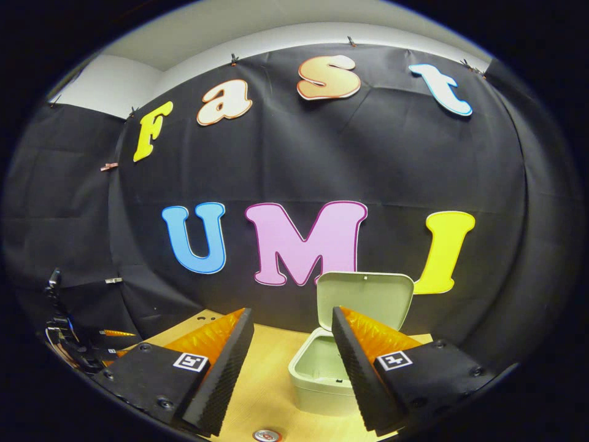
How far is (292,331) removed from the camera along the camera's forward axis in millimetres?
734

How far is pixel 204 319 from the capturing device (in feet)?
2.692

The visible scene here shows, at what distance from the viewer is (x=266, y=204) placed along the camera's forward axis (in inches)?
22.41

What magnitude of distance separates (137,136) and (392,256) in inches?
48.60

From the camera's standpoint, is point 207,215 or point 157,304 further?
point 157,304

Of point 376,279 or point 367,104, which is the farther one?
point 367,104

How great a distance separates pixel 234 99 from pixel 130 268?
3.485ft

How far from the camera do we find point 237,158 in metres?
0.573

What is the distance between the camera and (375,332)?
95mm

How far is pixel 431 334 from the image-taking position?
505mm

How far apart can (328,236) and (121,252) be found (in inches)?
42.67

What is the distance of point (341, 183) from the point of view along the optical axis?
1.624 feet

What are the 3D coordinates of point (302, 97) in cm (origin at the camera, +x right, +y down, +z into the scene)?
(2.5, -41.4, 48.0)

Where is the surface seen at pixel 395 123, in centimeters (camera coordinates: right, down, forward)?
(26.5, -29.2, 41.2)

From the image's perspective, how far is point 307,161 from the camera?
0.511 meters

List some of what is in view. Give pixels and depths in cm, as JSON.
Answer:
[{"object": "bin", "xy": [320, 374], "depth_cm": 39.7}]

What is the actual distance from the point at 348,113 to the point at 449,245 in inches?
19.19

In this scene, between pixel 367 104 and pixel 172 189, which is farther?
pixel 172 189
